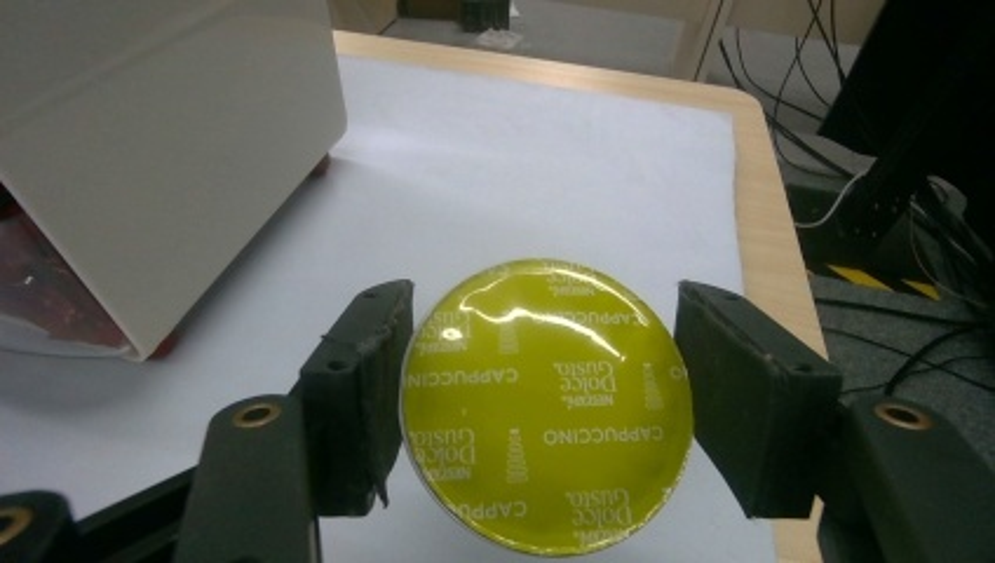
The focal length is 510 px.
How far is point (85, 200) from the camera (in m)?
0.136
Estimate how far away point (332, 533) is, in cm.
15.3
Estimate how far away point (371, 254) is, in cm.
23.4
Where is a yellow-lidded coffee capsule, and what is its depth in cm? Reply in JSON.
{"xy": [547, 390], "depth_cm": 7.4}
